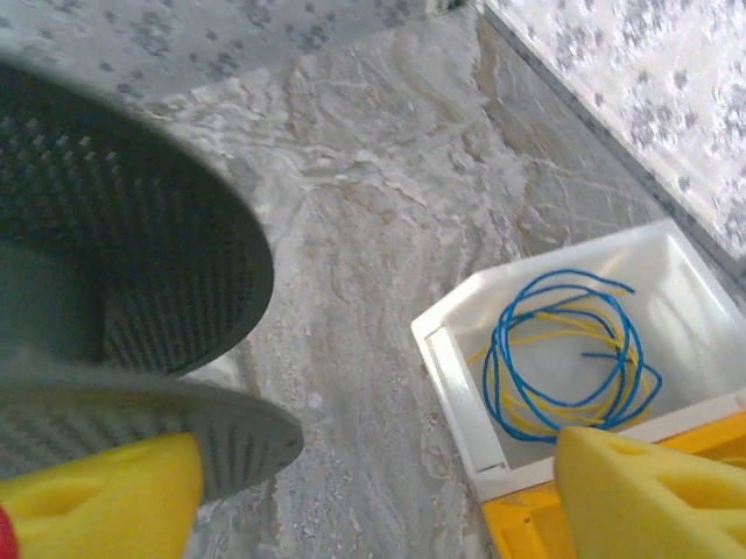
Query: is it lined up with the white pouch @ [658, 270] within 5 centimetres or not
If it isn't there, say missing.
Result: missing
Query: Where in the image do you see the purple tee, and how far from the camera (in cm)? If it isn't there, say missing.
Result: missing
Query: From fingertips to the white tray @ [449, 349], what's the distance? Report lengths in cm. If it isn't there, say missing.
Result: ~20.8 centimetres.
